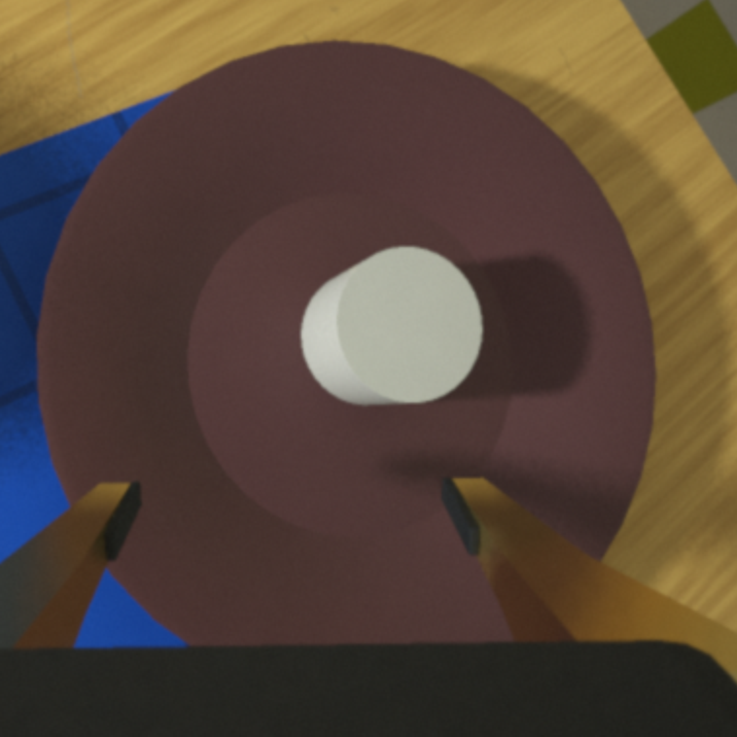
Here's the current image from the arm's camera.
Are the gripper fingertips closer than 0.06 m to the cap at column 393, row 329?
yes
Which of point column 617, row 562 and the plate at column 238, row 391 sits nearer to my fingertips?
the plate at column 238, row 391
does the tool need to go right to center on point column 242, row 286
no
